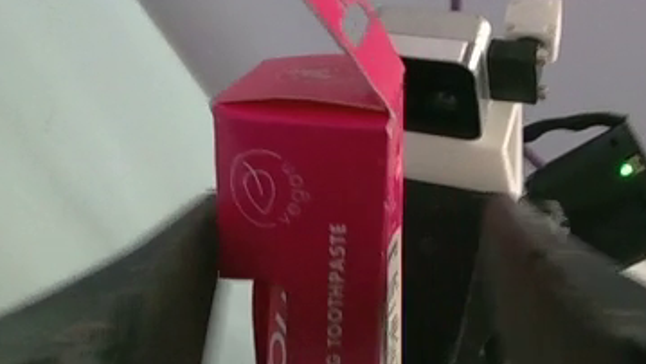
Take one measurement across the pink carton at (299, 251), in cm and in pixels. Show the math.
True size ≈ 3.2 cm
Edges: (222, 251), (398, 251)
Apparent size = 398 − 222 = 176 px
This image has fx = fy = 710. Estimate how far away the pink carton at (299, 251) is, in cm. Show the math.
Depth = focal length × true size ÷ apparent size = 710 × 3.2 ÷ 176 = 12.9 cm
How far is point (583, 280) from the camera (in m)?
0.102
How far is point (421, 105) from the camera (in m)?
0.241
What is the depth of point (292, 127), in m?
0.119
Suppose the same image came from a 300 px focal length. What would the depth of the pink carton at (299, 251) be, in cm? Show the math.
Depth = focal length × true size ÷ apparent size = 300 × 3.2 ÷ 176 = 5.5 cm
